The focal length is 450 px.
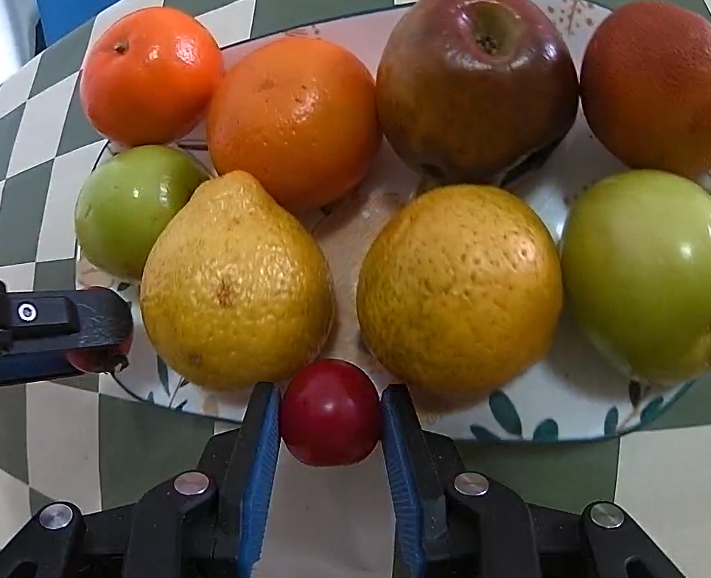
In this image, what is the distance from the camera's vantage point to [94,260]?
0.158 m

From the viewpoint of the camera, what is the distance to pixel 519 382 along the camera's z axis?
0.134 metres

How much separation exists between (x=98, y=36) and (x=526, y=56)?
326mm

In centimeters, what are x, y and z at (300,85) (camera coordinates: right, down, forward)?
(-1.6, -6.3, 13.0)

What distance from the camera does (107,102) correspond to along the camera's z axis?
0.147m

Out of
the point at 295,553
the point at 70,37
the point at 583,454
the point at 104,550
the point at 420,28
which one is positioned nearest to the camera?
the point at 104,550

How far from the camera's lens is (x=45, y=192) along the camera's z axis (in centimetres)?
25.5

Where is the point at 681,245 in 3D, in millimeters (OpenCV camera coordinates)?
(75, -9, 85)

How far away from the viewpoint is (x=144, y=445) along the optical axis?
0.638ft

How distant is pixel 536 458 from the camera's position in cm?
14.2

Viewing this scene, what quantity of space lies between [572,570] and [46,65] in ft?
1.502

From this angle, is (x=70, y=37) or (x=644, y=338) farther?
(x=70, y=37)

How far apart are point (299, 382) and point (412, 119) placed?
0.256 feet

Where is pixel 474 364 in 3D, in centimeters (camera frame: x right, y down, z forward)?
(2.9, 1.8, 10.5)

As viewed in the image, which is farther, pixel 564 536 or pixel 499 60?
pixel 499 60

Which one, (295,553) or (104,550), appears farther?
(295,553)

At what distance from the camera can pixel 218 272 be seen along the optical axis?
0.116 m

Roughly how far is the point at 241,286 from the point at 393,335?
4.1 cm

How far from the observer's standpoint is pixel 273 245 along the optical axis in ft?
0.401

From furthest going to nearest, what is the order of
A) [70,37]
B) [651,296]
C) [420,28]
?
[70,37]
[420,28]
[651,296]

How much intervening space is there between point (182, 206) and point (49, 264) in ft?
0.517

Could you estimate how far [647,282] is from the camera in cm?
9.0
